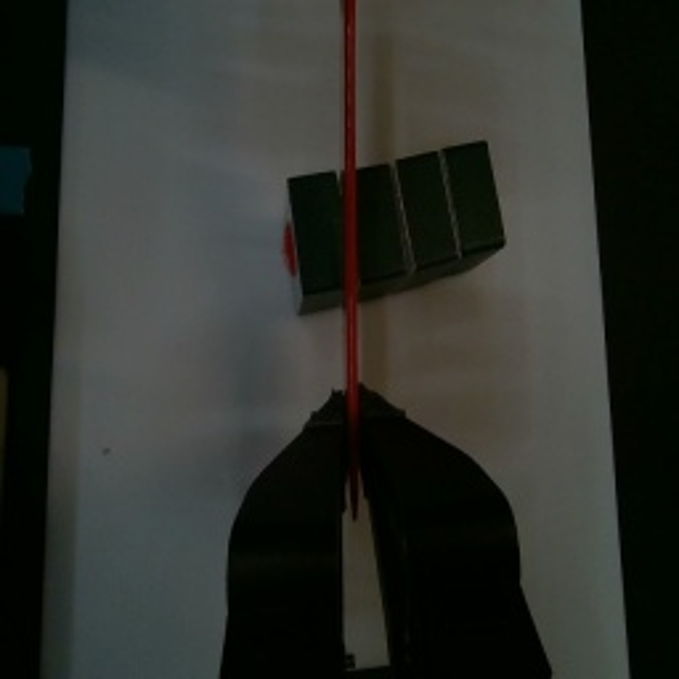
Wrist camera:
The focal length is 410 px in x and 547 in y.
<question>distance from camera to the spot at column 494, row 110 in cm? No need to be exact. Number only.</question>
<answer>22</answer>
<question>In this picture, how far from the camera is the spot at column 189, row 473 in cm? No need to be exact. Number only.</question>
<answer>18</answer>
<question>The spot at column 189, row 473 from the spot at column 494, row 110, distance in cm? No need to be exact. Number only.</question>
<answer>21</answer>
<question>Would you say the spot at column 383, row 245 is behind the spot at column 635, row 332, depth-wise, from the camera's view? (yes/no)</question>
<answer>No</answer>
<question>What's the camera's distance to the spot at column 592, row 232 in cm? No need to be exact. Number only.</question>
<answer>22</answer>
